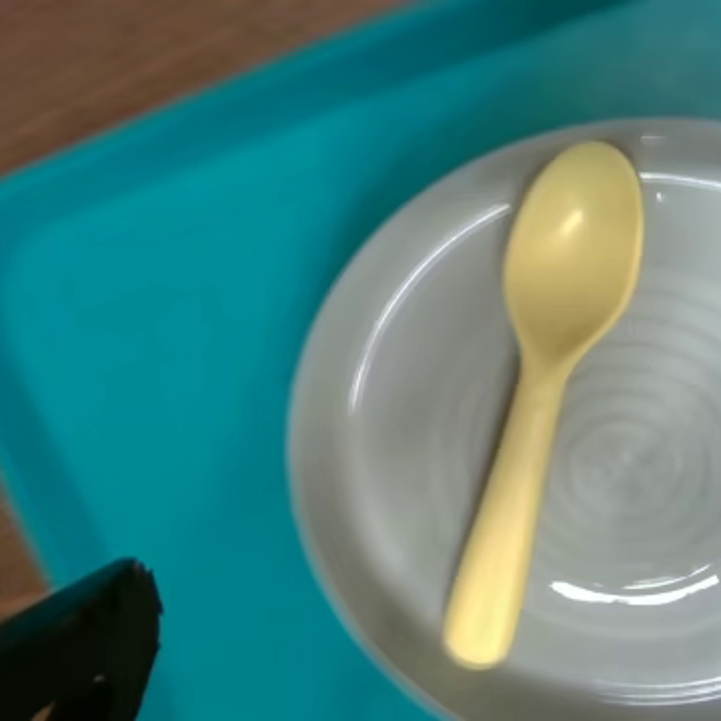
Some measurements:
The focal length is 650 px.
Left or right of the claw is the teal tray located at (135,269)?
left

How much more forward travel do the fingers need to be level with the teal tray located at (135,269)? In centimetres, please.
12.5

